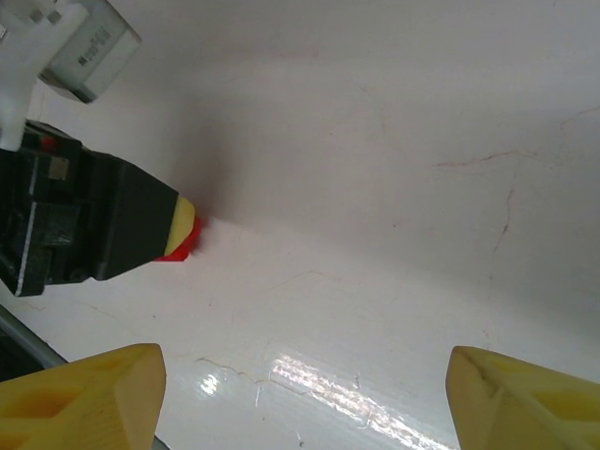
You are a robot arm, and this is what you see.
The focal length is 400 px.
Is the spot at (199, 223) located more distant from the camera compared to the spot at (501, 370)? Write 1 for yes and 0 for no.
1
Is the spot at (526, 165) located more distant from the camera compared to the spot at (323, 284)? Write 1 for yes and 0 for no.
0
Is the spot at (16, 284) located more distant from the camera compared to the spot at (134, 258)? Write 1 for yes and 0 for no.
0
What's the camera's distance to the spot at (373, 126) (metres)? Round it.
0.22 m
